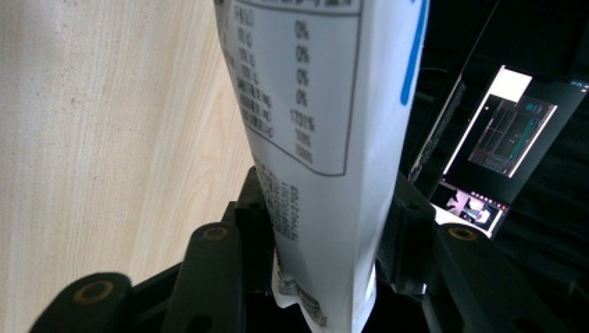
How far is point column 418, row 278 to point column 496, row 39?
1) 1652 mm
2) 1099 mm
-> 1
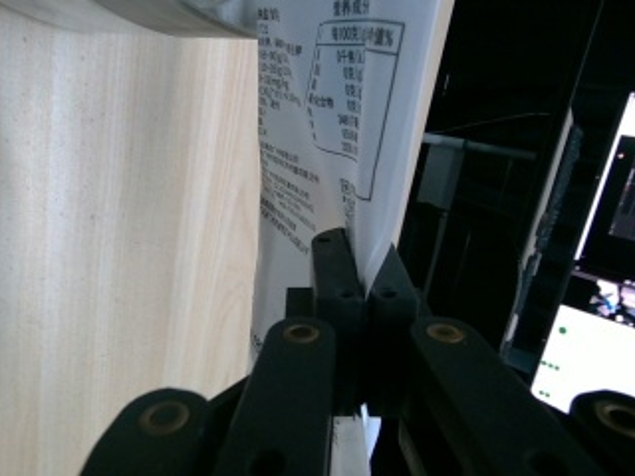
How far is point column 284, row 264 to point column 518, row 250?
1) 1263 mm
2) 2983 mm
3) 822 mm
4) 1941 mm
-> 1
